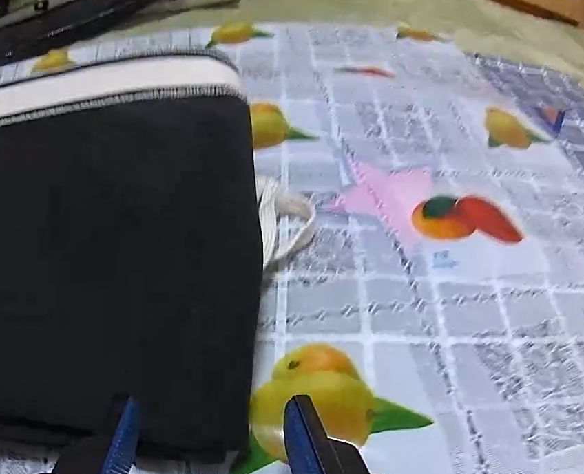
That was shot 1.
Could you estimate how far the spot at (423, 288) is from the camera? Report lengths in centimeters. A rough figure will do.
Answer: 23cm.
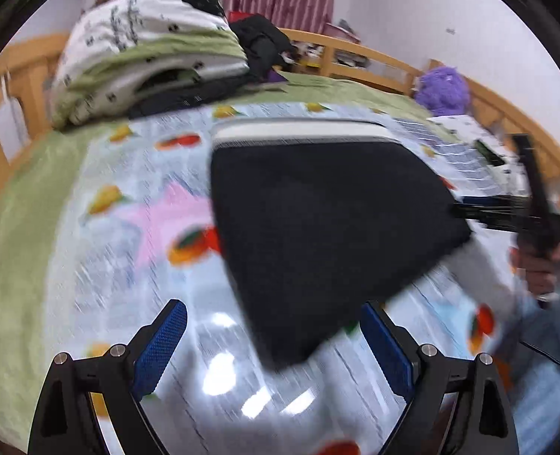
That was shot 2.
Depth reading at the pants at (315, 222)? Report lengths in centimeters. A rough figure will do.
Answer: 21cm.
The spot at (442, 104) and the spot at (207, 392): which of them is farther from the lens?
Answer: The spot at (442, 104).
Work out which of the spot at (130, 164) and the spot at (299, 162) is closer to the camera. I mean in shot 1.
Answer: The spot at (130, 164).
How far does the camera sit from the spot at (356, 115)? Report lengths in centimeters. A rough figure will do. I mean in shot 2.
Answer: 59cm.
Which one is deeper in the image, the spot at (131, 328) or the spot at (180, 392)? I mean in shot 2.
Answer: The spot at (131, 328).
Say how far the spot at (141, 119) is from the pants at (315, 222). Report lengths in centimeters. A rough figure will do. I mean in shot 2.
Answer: 49cm.
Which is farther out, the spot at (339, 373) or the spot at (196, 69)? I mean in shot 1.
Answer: The spot at (196, 69).
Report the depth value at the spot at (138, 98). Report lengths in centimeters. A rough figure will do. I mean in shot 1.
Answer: 24cm.
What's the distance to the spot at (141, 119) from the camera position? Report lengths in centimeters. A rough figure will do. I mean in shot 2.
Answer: 43cm.
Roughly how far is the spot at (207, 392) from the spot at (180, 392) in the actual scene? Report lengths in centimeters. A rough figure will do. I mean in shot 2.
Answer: 2cm.
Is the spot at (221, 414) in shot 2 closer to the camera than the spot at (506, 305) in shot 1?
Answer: Yes.
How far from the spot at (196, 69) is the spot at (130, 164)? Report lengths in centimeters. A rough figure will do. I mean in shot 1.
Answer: 9cm.
